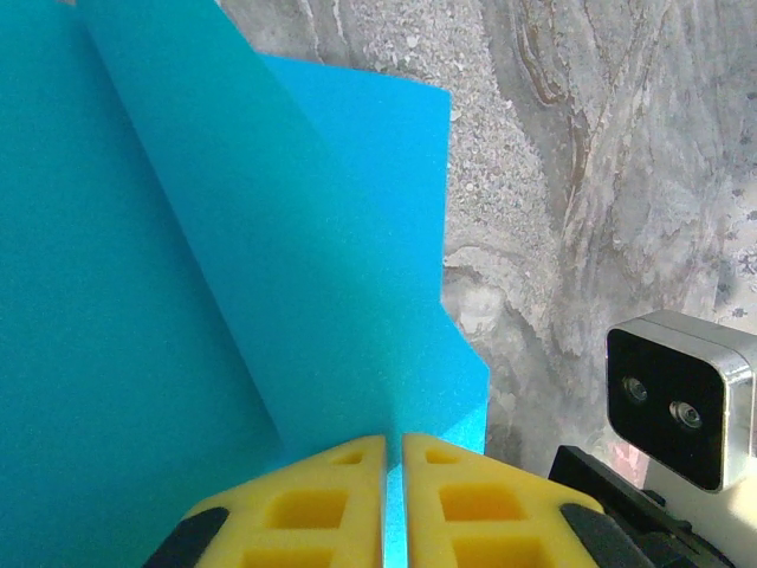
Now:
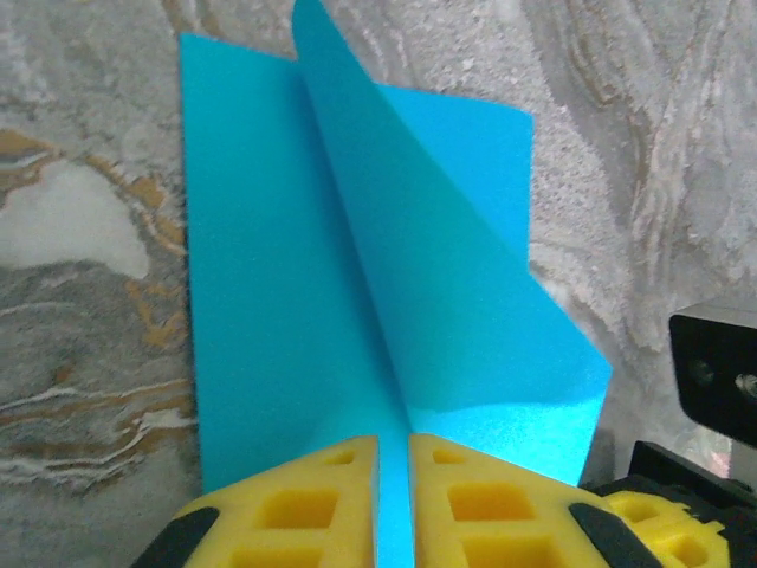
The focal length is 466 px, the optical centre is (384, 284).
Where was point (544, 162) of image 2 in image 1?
[486, 160]
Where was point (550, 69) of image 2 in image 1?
[498, 58]
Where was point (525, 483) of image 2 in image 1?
on the gripper
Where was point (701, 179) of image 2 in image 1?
[628, 186]
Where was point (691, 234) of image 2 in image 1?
[615, 240]
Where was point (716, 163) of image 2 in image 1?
[640, 171]
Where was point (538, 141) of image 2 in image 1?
[482, 136]
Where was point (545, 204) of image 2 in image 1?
[485, 205]
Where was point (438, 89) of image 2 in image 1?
[377, 67]
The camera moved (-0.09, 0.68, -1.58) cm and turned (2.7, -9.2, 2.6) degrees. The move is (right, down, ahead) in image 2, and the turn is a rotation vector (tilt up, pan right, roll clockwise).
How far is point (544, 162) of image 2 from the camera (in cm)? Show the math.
Match in image 1: (486, 160)
Lens distortion: small
With the camera's turn undone = (486, 160) rotated by (-2.7, 9.2, -2.6) degrees = (561, 171)
Shift in x = 561 − 544 = 17 px
Pixels from centre = 561 − 384 = 177 px
Depth = (focal length × move right − pixels from centre × move ahead) / shift = (466 × (-0.09) − 177 × (-1.58)) / 17 = (-41.94 − (-279.66)) / 17 = 237.72 / 17 = 14.0 cm
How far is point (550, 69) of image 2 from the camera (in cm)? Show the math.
Match in image 1: (498, 58)
Lens distortion: small
With the camera's turn undone = (498, 58) rotated by (-2.7, 9.2, -2.6) degrees = (567, 67)
Shift in x = 567 − 550 = 17 px
Pixels from centre = 567 − 384 = 183 px
Depth = (focal length × move right − pixels from centre × move ahead) / shift = (466 × (-0.09) − 183 × (-1.58)) / 17 = (-41.94 − (-289.14)) / 17 = 247.2 / 17 = 14.5 cm
